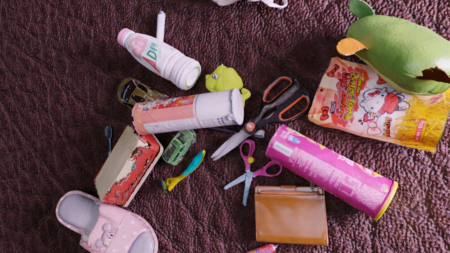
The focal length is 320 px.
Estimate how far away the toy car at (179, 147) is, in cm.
69.5
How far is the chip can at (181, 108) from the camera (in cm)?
63.7
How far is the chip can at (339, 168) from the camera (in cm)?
55.8
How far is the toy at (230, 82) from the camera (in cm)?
66.3
